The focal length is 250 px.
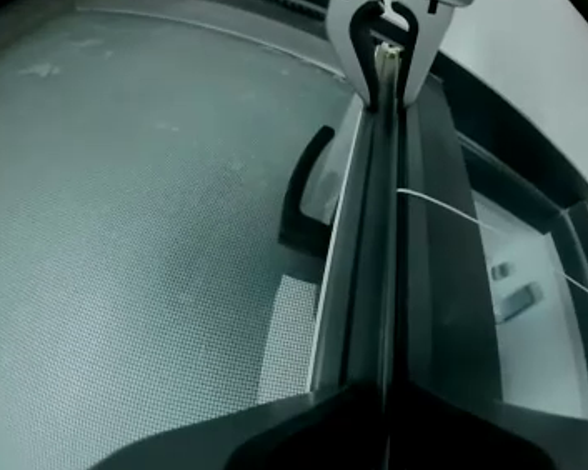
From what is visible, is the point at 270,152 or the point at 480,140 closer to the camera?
the point at 270,152

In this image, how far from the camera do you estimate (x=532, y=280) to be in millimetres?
466

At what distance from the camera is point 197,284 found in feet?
0.589

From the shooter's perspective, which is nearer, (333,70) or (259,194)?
(259,194)

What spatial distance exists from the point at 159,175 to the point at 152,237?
60 millimetres

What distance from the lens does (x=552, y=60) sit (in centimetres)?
28.6

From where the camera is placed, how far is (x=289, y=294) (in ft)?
0.607

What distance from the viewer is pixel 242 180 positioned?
23.5cm

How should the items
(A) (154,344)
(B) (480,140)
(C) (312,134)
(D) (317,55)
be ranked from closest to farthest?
(A) (154,344)
(C) (312,134)
(D) (317,55)
(B) (480,140)

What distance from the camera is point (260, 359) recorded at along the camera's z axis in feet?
0.523

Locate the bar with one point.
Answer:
(373, 264)

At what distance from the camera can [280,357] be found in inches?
6.31

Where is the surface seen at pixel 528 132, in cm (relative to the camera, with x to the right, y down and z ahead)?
(50.7, -26.3, 39.7)

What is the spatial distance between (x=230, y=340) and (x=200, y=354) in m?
0.021

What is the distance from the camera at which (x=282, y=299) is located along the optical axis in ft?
0.598

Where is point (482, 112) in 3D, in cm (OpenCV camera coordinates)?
(37.0, -27.7, 40.9)

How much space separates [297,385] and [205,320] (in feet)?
0.242

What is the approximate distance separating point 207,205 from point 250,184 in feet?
0.142
